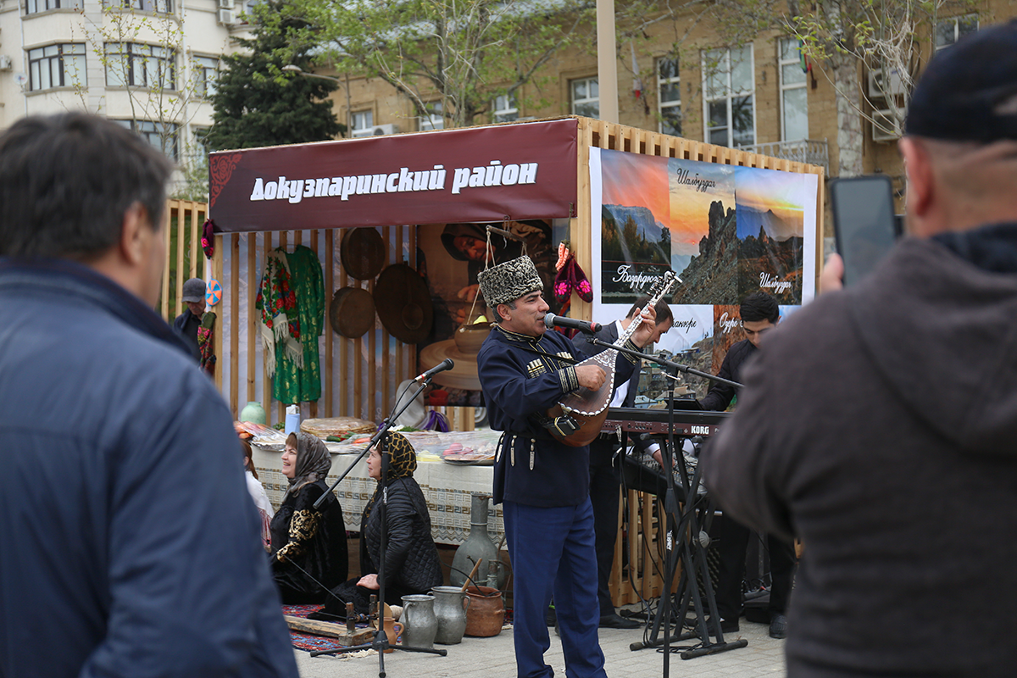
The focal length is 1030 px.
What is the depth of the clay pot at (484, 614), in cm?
659.8
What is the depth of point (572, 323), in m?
4.820
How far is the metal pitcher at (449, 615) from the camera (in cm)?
640.2
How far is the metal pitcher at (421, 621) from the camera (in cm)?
619.9
